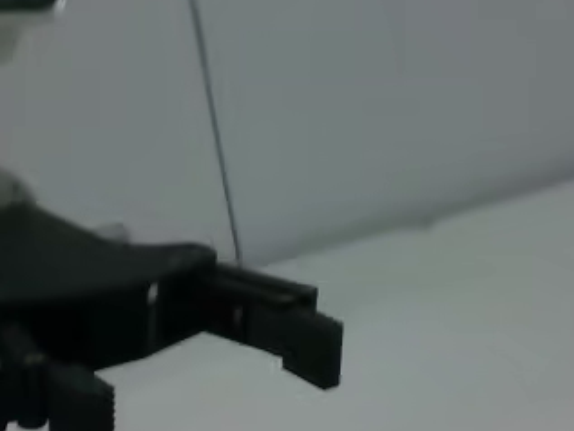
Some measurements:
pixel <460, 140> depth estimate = 1004 millimetres
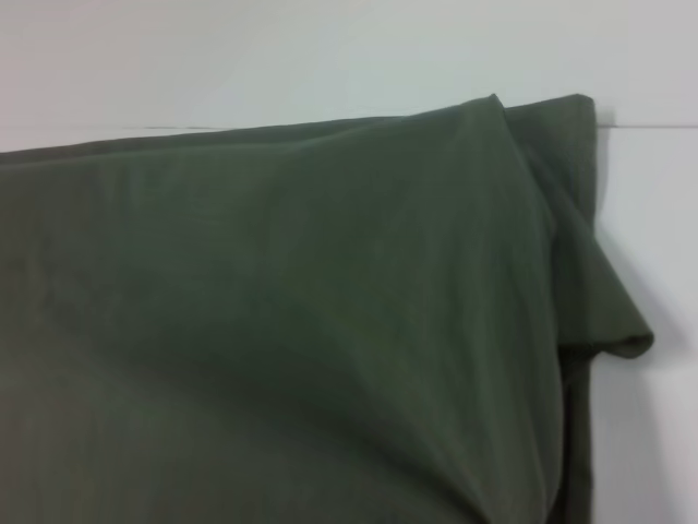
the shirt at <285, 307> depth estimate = 288 millimetres
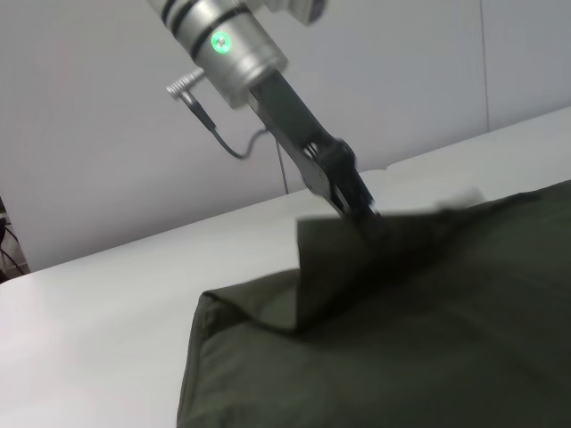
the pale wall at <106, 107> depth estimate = 770 millimetres
